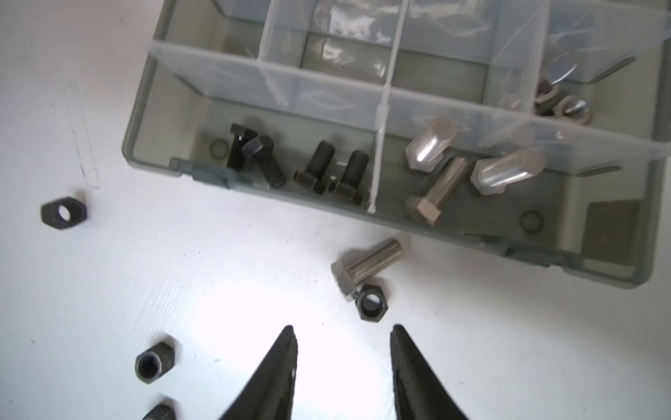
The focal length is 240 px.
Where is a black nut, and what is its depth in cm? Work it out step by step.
Location: (154, 362)
Edges: (147, 350), (163, 374)
Apparent span = sqrt((163 - 147)^2 + (374 - 350)^2) = 29 px
Real span ≈ 2.0 cm
Distance from the camera = focal length * real span / apparent span = 240 * 2.0 / 29 = 16.6 cm
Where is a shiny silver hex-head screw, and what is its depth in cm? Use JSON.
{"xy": [520, 165], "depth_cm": 13.0}
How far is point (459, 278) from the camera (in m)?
0.170
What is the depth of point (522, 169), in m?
0.130
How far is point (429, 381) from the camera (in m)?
0.068
